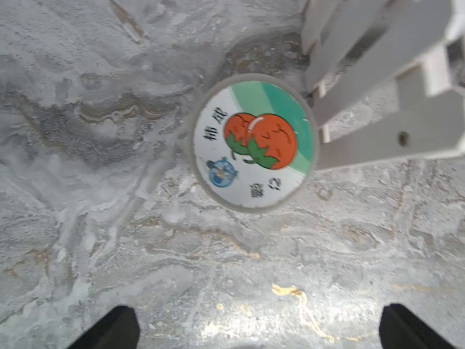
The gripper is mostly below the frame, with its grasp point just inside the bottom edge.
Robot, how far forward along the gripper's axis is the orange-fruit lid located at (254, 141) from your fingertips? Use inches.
roughly 3.7 in
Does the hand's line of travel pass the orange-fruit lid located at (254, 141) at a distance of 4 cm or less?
yes
